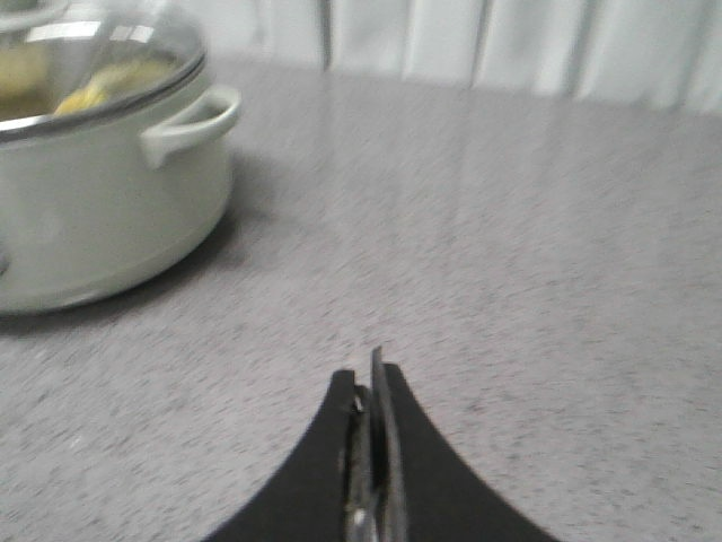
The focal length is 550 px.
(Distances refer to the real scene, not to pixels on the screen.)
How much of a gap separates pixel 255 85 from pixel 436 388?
0.495 meters

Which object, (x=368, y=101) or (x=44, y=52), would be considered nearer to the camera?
(x=44, y=52)

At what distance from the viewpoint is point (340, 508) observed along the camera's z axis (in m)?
0.067

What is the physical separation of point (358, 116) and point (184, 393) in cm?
39.6

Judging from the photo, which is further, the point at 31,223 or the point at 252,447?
the point at 31,223

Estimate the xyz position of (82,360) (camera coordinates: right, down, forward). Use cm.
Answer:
(-17.3, 6.5, 35.3)

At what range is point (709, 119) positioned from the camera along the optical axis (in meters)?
0.625

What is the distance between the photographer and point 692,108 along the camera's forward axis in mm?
647

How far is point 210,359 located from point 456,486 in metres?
0.302

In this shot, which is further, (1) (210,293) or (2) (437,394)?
(1) (210,293)

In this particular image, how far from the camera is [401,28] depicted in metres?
0.697

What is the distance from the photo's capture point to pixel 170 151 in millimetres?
354

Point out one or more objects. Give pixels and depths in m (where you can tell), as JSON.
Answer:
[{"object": "pot", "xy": [102, 215], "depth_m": 0.347}, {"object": "corn", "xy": [113, 81]}]

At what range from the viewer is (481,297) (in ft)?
1.308

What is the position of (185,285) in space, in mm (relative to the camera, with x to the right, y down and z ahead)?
(-126, 20, 409)

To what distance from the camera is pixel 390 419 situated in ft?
0.296

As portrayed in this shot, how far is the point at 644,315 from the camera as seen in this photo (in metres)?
0.385

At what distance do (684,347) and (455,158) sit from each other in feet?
0.900
